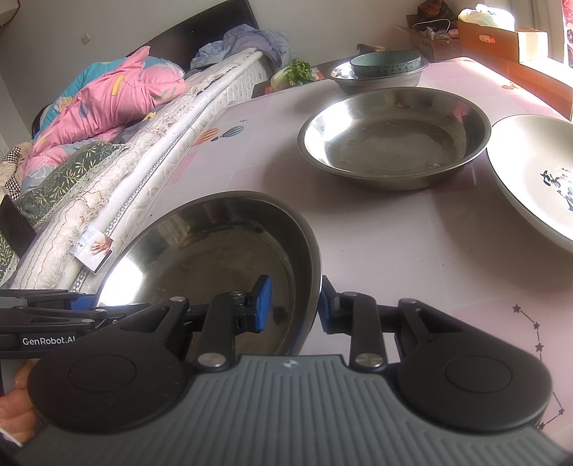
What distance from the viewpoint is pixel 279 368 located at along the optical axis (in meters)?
0.05

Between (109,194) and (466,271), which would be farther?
(109,194)

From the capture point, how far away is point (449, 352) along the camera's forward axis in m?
0.05

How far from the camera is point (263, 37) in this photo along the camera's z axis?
1.32m

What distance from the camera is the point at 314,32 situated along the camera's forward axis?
1522 millimetres

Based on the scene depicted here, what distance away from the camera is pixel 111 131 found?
72.7cm

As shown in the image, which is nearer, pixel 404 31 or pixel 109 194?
pixel 109 194

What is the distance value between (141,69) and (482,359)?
3.698 ft

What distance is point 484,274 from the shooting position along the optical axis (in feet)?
0.44

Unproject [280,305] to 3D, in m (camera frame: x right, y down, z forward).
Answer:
(-0.006, 0.051, 0.151)

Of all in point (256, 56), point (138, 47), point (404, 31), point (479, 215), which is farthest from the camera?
point (138, 47)

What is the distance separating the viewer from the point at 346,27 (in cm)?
147.1

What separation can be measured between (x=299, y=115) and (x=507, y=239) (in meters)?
0.34

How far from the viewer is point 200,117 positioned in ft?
2.33

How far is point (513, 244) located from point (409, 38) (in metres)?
1.94

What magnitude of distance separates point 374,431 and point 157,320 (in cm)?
6.8

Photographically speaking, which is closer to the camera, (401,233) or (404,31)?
(401,233)

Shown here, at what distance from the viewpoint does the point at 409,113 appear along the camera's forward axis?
10.99 inches

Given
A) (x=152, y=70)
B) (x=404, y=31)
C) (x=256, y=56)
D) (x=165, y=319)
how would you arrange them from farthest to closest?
1. (x=404, y=31)
2. (x=256, y=56)
3. (x=152, y=70)
4. (x=165, y=319)

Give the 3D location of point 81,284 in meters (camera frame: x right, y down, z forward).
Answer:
(-0.322, 0.100, 0.310)

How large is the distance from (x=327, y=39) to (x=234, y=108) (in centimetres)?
146.7

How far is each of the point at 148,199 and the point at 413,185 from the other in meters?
0.48

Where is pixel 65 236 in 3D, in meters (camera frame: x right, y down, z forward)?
(-0.316, 0.025, 0.278)
